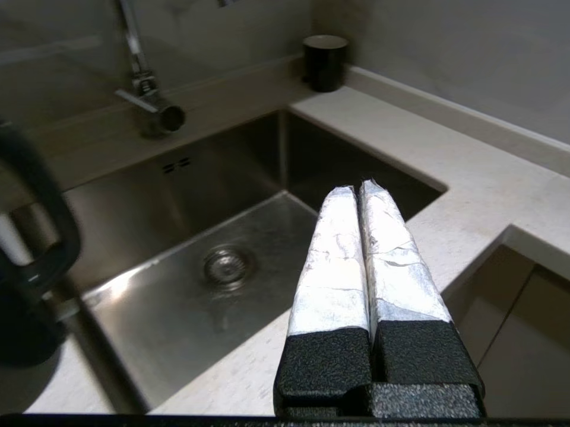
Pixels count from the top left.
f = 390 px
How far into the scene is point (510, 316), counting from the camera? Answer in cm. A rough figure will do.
Roughly 59 cm.

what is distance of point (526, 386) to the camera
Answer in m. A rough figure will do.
Roughly 0.63 m.

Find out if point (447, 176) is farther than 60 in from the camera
No.

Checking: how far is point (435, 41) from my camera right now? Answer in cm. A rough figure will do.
Roughly 68 cm.

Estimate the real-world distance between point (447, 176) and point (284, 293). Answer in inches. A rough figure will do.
Roughly 14 in.

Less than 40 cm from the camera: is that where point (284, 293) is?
No.

